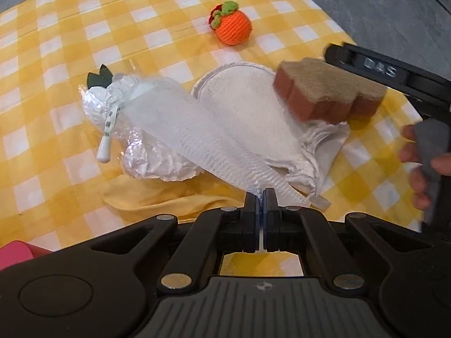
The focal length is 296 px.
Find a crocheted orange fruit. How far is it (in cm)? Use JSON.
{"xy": [233, 28], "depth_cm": 31.2}
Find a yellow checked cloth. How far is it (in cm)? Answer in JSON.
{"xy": [65, 28], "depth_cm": 28.2}
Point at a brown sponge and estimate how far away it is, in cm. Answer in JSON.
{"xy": [325, 95], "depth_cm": 25.8}
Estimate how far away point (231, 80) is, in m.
0.292
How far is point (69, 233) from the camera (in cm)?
18.9
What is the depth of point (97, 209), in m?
0.206
